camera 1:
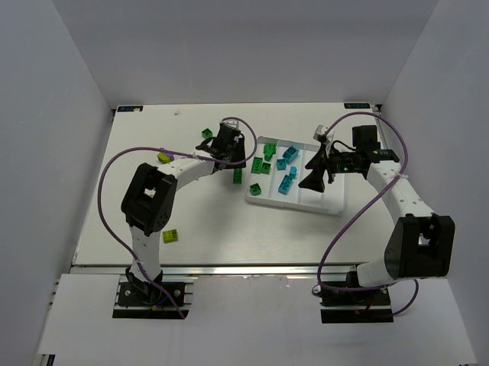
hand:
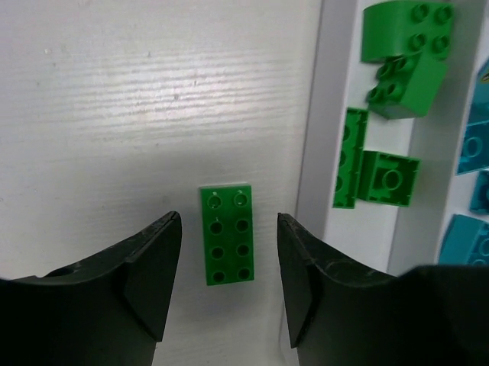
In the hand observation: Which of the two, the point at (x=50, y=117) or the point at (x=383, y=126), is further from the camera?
the point at (x=383, y=126)
